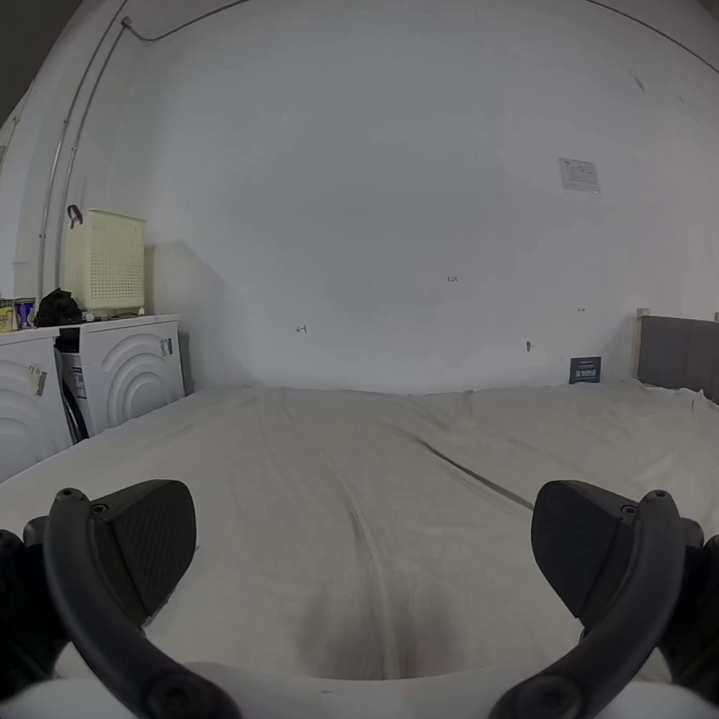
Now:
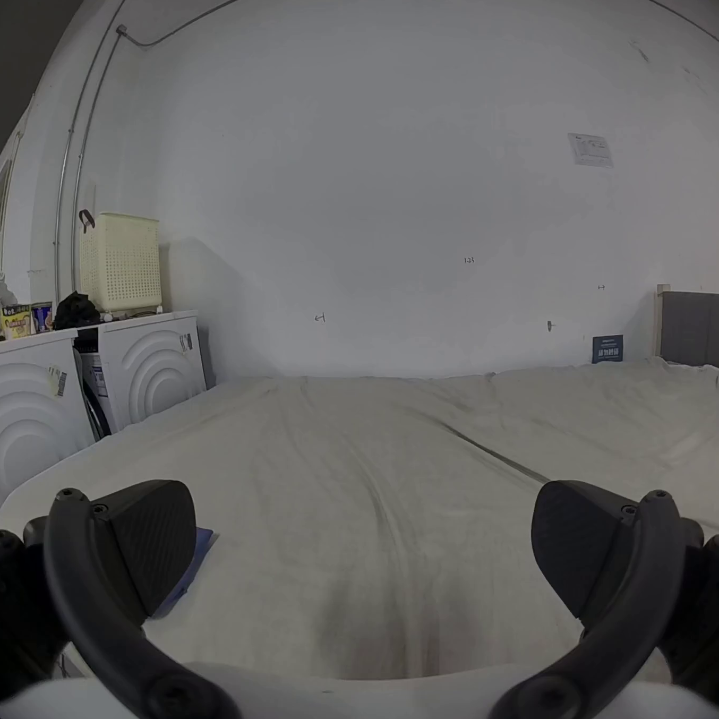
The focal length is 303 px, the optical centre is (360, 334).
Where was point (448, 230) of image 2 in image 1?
[433, 249]
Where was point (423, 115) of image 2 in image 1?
[416, 133]
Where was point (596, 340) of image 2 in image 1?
[573, 361]
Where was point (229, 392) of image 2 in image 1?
[208, 400]
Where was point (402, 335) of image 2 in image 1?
[383, 350]
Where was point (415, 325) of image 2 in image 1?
[396, 340]
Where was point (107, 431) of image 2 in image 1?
[84, 434]
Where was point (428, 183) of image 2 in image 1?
[416, 201]
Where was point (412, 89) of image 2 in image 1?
[407, 106]
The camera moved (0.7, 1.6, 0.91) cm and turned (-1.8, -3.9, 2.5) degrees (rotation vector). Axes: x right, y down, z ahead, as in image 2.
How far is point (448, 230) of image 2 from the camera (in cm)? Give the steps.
Same point in image 1: (433, 249)
Lens distortion: small
With the camera's turn undone = (433, 249) rotated by (1.8, 3.9, -2.5) degrees = (452, 233)
Parallax in x = 452 - 448 = 4 px, too small to triangulate
Depth by eye: about 115.2 cm
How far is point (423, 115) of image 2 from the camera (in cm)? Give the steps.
Same point in image 1: (416, 133)
Lens distortion: too large to triangulate
Depth by eye: about 109.4 cm
